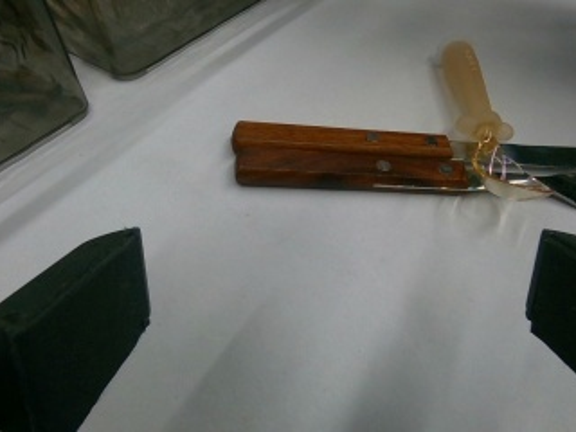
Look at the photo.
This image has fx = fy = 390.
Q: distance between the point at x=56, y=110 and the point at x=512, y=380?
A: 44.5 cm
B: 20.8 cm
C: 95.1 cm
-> B
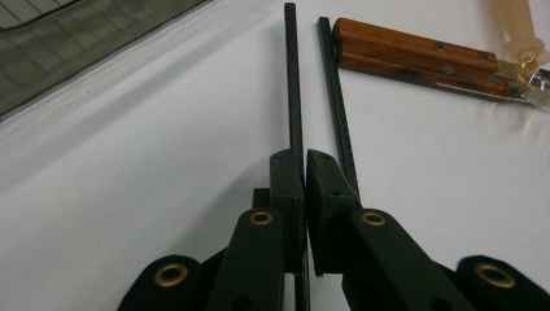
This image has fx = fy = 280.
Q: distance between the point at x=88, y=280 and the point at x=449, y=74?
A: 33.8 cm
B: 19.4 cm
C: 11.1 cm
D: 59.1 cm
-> B
